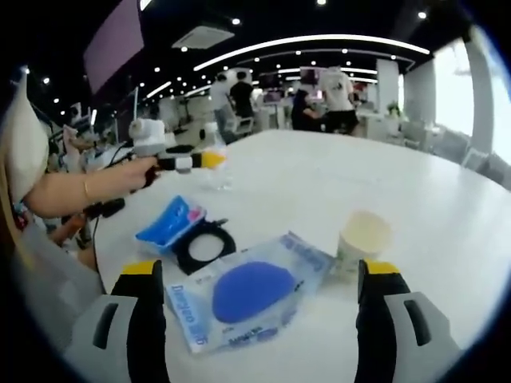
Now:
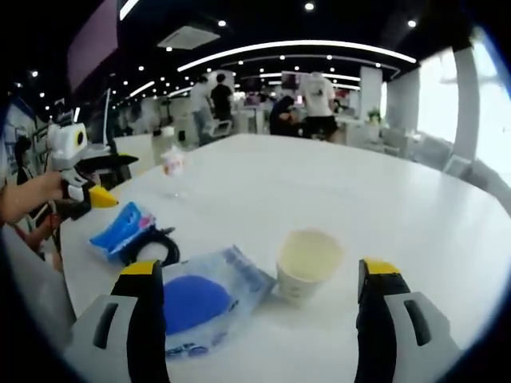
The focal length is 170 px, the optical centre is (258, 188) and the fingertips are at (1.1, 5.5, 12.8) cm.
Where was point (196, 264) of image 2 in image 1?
[256, 251]
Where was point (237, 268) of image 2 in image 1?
[297, 252]
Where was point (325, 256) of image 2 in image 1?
[378, 235]
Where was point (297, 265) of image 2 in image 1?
[359, 240]
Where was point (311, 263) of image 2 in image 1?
[368, 240]
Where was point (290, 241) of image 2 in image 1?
[351, 220]
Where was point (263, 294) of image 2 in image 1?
[325, 273]
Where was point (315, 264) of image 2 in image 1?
[371, 241]
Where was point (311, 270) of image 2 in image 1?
[371, 244]
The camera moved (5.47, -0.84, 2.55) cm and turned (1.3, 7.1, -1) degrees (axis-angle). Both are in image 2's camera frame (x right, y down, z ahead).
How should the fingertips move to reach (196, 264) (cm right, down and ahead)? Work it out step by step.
In image 1: (256, 251)
Lens distortion: too large to triangulate
Estimated depth ≈ 21.5 cm
Right of the camera ≈ -9.1 cm
Down from the camera ≈ 11.0 cm
From the fingertips = (right, down, depth) − fingertips = (-9.1, 11.0, 21.5) − (1.1, 5.5, 12.8) = (-10.2, 5.5, 8.7) cm
Would closing now pinch that exact spot? no
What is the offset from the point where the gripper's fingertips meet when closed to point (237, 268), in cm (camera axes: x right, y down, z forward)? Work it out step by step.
In image 1: (297, 252)
Lens distortion: too large to triangulate
Estimated depth ≈ 20.7 cm
Right of the camera ≈ -2.8 cm
Down from the camera ≈ 10.7 cm
From the fingertips = (right, down, depth) − fingertips = (-2.8, 10.7, 20.7) − (1.1, 5.5, 12.8) = (-3.9, 5.2, 7.9) cm
Would closing now pinch that exact spot? no
